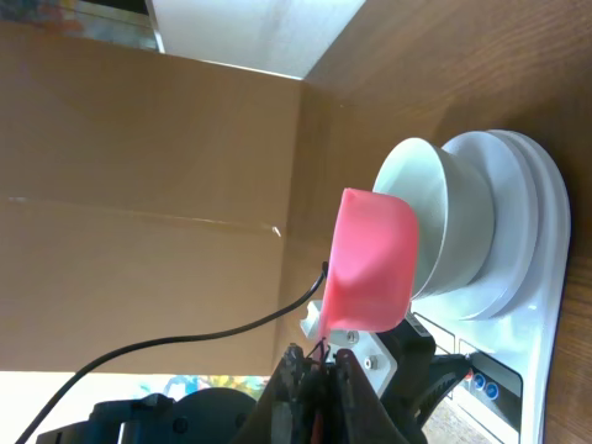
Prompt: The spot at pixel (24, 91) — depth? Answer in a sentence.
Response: Along the camera's viewing axis, the spot at pixel (24, 91) is 97.4 cm out.

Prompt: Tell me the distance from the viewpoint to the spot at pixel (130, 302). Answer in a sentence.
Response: The image puts the spot at pixel (130, 302) at a depth of 103.3 cm.

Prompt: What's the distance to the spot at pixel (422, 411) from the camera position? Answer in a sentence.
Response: The distance from the camera to the spot at pixel (422, 411) is 27.6 cm.

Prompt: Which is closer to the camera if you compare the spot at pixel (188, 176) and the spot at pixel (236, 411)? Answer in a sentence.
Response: Between the spot at pixel (188, 176) and the spot at pixel (236, 411), the lens is nearest to the spot at pixel (236, 411).

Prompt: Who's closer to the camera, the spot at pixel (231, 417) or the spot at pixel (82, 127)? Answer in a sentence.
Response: Of the spot at pixel (231, 417) and the spot at pixel (82, 127), the lower depth value goes to the spot at pixel (231, 417).

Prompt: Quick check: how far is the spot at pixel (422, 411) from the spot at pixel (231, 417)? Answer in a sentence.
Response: As the crow flies, the spot at pixel (422, 411) to the spot at pixel (231, 417) is 15.7 cm.

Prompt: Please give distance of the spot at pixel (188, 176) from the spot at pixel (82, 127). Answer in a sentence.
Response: The Euclidean distance from the spot at pixel (188, 176) to the spot at pixel (82, 127) measures 26.8 cm.

